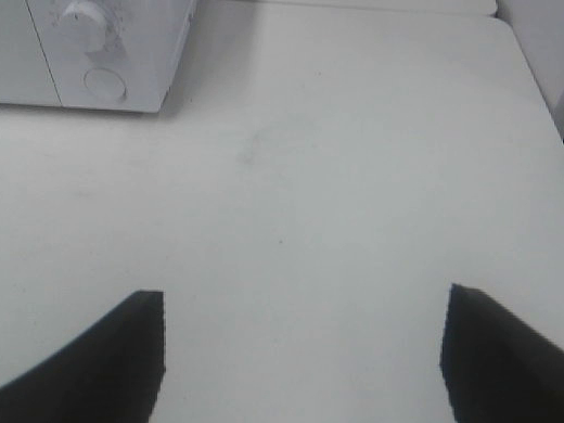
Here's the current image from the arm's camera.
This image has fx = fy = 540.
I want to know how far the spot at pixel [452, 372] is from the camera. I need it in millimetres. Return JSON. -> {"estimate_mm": 116}
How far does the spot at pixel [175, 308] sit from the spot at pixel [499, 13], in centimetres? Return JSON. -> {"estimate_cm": 59.5}
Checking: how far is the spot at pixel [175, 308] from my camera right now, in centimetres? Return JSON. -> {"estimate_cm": 40.8}
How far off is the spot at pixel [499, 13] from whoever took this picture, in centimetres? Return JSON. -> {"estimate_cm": 71.9}
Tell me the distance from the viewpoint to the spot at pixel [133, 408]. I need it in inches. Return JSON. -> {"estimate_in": 4.0}
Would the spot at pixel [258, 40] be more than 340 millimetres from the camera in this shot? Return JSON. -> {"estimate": true}
